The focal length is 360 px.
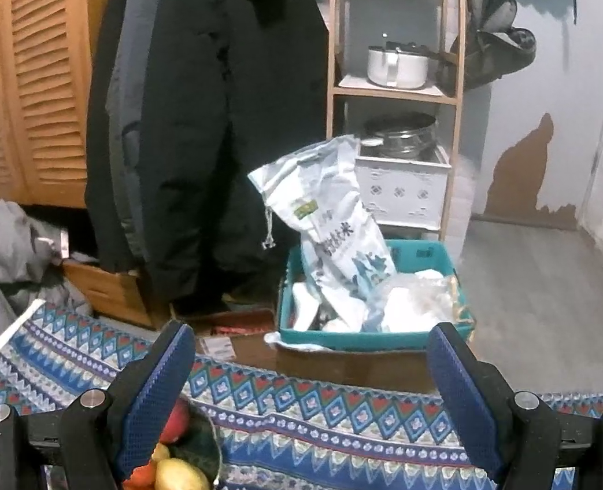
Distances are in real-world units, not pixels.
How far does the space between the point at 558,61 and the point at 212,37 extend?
1472mm

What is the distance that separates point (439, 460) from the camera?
1.220 ft

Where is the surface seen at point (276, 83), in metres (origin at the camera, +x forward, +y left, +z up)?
(0.654, 0.052, 0.319)

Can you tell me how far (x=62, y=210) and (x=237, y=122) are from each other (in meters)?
0.824

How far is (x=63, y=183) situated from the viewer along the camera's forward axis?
796 mm

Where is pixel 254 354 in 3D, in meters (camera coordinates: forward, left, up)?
(0.813, 0.113, -0.258)

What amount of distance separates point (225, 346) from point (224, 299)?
0.205 meters

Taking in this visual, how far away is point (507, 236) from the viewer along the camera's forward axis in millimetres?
1476

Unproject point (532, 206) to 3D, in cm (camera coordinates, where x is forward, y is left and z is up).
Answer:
(151.2, -115.3, 18.7)

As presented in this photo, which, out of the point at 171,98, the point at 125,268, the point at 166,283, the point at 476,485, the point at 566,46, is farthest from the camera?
the point at 566,46

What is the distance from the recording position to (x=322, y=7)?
0.867 m

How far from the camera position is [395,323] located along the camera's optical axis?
616 mm

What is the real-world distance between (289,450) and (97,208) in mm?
638

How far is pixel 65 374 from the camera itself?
48.0 cm

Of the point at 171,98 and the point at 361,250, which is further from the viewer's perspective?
the point at 361,250

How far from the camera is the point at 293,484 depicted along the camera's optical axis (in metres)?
0.346

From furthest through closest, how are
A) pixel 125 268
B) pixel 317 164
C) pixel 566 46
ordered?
1. pixel 566 46
2. pixel 125 268
3. pixel 317 164

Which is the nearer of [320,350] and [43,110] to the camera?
[320,350]

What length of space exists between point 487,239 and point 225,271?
121.2 centimetres

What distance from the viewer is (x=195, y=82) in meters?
0.561

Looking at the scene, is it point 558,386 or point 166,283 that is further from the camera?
point 558,386

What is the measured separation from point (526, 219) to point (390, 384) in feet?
4.509

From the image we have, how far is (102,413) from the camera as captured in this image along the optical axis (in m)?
0.067
